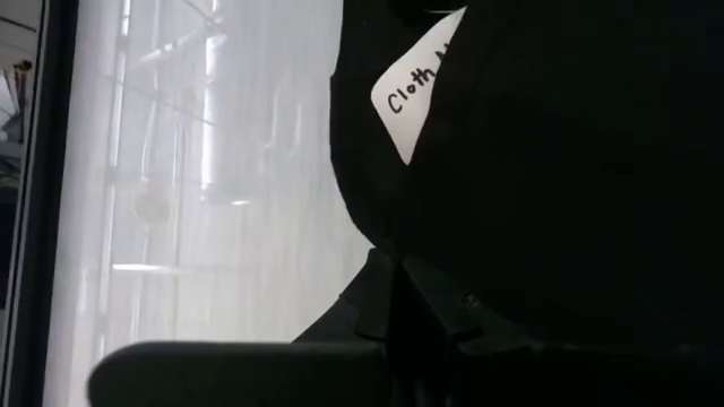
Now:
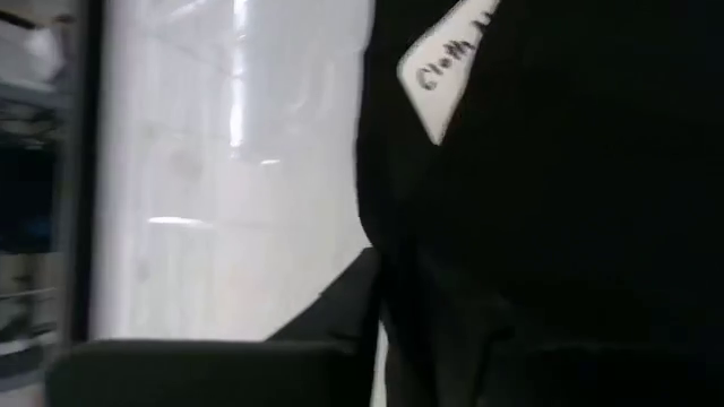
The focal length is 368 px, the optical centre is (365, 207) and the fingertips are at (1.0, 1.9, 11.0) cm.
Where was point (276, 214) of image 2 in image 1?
[247, 256]
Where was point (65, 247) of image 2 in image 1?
[14, 301]
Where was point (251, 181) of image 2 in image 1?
[222, 223]
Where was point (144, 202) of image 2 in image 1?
[107, 248]
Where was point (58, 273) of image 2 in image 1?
[4, 332]
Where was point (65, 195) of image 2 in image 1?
[17, 243]
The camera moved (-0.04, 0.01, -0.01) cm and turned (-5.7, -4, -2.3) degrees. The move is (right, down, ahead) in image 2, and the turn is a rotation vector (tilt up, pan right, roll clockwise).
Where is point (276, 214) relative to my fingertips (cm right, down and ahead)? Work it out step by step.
In image 1: (247, 256)
Lens distortion: small
Corrected for the turn = (247, 256) rotated by (5.7, 4, 2.3) degrees = (274, 214)
Disparity in x = 274 − 276 = -2 px, too small to triangulate
Estimated depth ≈ 16.6 cm
Right of the camera = (x − centre x) × depth / focal length = (276 − 365) × 16.6 / 368 = -4.0 cm
Down from the camera = (y − centre y) × depth / focal length = (214 − 207) × 16.6 / 368 = 0.3 cm
From the fingertips = (right, down, depth) − fingertips = (-4.0, 0.3, 16.6) − (1.0, 1.9, 11.0) = (-5.0, -1.6, 5.6) cm
Would the fingertips close on that exact spot? no
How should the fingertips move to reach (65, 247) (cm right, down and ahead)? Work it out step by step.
In image 1: (14, 301)
Lens distortion: small
Corrected for the turn = (14, 301) rotated by (5.7, 4, 2.3) degrees = (63, 246)
Disparity in x = 63 − 65 = -2 px, too small to triangulate
Estimated depth ≈ 24.8 cm
Right of the camera ≈ -20.6 cm
Down from the camera ≈ 2.7 cm
From the fingertips = (right, down, depth) − fingertips = (-20.6, 2.7, 24.8) − (1.0, 1.9, 11.0) = (-21.6, 0.8, 13.8) cm
Would the fingertips close on that exact spot? no
